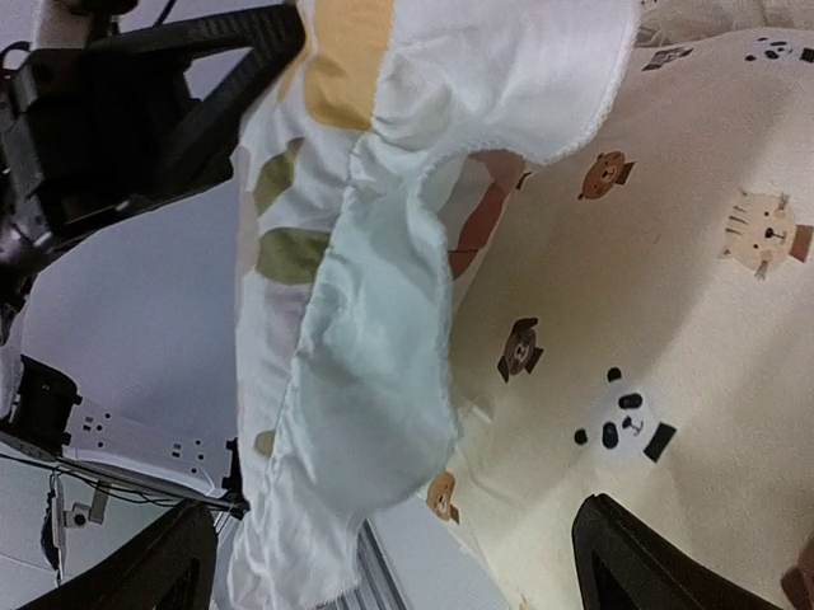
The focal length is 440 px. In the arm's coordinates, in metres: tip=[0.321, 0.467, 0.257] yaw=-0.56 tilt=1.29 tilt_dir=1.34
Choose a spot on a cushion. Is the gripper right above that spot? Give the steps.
Cushion: pixel (636, 254)
Going straight down, the gripper lands at: (554, 539)
Error right in the image: about 0.063 m
Error up in the image: about 0.086 m
Image right, in the arm's axes = (cos(yaw), sin(yaw)) = (cos(-0.56), sin(-0.56)) = (0.847, -0.531)
Image up, in the arm's axes = (-sin(yaw), cos(yaw)) = (0.531, 0.847)
Move = error right * image right + error up * image up = 0.063 * (0.847, -0.531) + 0.086 * (0.531, 0.847) = (0.099, 0.039) m
Goal = tip + move = (0.321, 0.467) + (0.099, 0.039) = (0.420, 0.506) m
Length of the move = sqrt(0.099^2 + 0.039^2) = 0.106 m
Lined up (within 0.02 m)? 0.106 >= 0.02, so no
